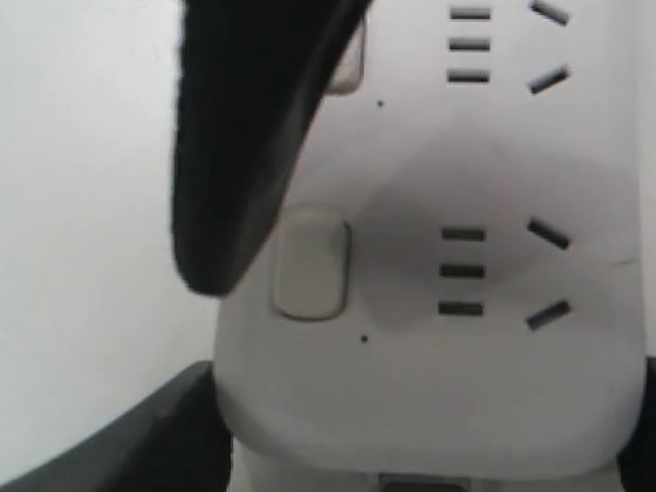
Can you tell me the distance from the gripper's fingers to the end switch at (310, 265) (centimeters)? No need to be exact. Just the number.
4
